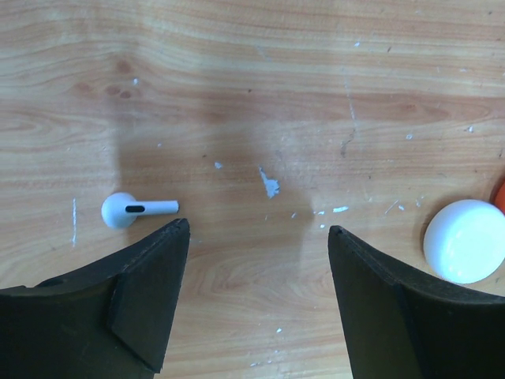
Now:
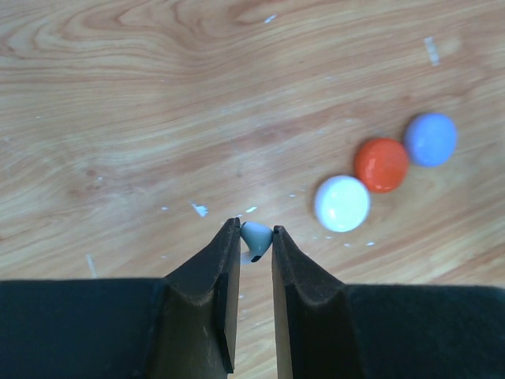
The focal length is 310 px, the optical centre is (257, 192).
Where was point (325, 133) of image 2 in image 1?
[477, 132]
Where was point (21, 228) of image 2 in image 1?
out of view
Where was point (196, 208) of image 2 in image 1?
[265, 180]
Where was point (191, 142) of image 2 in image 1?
[294, 75]
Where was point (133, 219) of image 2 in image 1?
[165, 165]
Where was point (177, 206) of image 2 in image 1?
[238, 168]
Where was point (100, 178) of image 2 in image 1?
[135, 82]
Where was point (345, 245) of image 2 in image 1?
hidden
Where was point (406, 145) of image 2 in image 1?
out of view
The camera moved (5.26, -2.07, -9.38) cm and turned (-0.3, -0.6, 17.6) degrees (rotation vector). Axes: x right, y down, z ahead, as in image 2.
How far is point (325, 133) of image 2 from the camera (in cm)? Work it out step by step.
In image 1: (477, 132)
Lens distortion: small
Without the rotation = (477, 132) rotated by (0.3, 0.6, -17.6) degrees = (453, 65)
Parallax in x = 453 − 325 = 128 px
Pixels from centre = 453 − 257 = 196 px
Depth = (focal length × move right − pixels from centre × move ahead) / parallax = (310 × 5.26 − 196 × (-9.38)) / 128 = (1630.6 − (-1838.48)) / 128 = 3469.08 / 128 = 27.1 cm
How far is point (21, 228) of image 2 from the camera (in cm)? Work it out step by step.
In image 1: out of view, so can't triangulate
Depth by eye ≈ 21.9 cm
